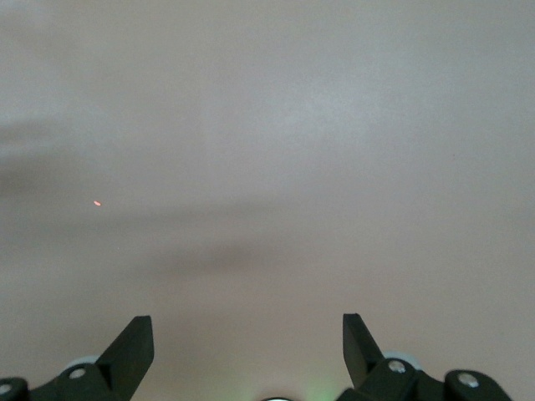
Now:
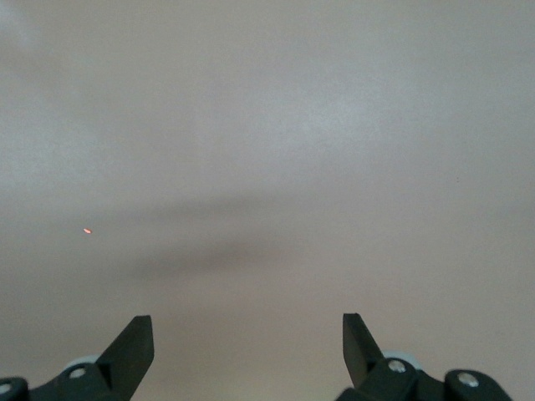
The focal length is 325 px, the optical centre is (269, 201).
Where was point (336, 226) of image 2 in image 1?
[336, 201]
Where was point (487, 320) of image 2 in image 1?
[481, 293]
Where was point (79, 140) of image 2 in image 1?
[91, 115]
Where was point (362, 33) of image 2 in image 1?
[363, 13]
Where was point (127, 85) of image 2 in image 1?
[137, 62]
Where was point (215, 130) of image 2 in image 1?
[220, 106]
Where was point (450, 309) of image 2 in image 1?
[445, 282]
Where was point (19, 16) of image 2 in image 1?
out of view
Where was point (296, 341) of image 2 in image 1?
[296, 311]
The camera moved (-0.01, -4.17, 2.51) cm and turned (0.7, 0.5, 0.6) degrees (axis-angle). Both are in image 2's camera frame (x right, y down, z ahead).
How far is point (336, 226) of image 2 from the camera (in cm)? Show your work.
Same point in image 1: (336, 201)
Lens distortion: small
With the camera's turn undone = (336, 201) rotated by (-0.7, -0.5, -0.6) degrees = (333, 204)
Parallax in y = 204 − 226 = -22 px
Pixels from centre = 204 − 201 = 3 px
Depth = (focal length × move down − pixels from centre × move ahead) / parallax = (325 × (-4.17) − 3 × 2.51) / (-22) = (-1355.25 − 7.53) / (-22) = -1362.78 / (-22) = 61.9 cm
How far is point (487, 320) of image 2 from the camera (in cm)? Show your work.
Same point in image 1: (481, 293)
Lens distortion: small
With the camera's turn undone = (481, 293) rotated by (-0.7, -0.5, -0.6) degrees = (479, 295)
Parallax in y = 295 − 320 = -25 px
Pixels from centre = 295 − 201 = 94 px
Depth = (focal length × move down − pixels from centre × move ahead) / parallax = (325 × (-4.17) − 94 × 2.51) / (-25) = (-1355.25 − 235.94) / (-25) = -1591.19 / (-25) = 63.6 cm
